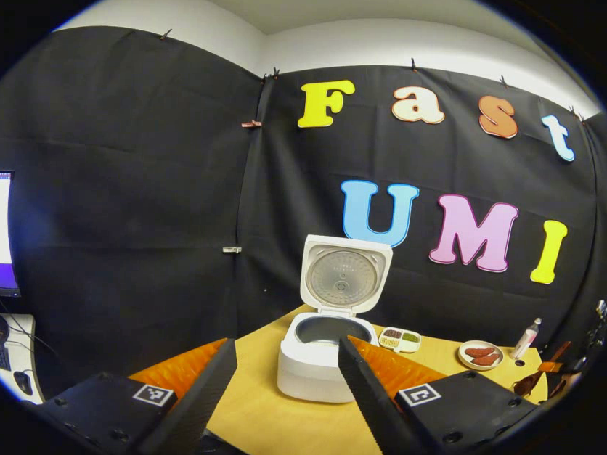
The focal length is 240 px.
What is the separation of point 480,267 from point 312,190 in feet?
2.748

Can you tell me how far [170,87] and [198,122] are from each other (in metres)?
0.243

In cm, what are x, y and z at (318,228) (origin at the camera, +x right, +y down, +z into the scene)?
(6.9, 0.7, 106.4)

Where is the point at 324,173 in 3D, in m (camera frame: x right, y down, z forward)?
(0.100, -0.282, 1.031)

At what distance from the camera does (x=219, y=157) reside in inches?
39.84

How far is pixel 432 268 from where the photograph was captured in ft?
2.699

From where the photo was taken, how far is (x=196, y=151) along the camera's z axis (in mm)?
897

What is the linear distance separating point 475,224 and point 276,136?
103.8 centimetres

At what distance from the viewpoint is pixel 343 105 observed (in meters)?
0.976

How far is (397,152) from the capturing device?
0.891 metres

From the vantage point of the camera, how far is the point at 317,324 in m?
0.624

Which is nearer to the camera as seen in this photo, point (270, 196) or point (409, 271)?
point (409, 271)

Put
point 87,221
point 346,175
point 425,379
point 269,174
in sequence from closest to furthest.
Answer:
point 425,379
point 87,221
point 346,175
point 269,174

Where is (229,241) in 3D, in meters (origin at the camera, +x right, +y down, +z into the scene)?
(-0.376, 0.078, 1.129)

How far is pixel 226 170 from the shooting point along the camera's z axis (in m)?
1.065

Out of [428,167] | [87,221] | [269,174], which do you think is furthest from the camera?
[269,174]

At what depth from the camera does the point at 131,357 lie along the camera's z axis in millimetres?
647

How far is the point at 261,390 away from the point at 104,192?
2.828ft

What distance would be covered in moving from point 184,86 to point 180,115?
0.178m

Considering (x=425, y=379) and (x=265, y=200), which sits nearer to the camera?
(x=425, y=379)

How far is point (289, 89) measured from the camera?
1088 mm

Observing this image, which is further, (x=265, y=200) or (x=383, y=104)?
(x=265, y=200)

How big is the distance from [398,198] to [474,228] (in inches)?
14.05
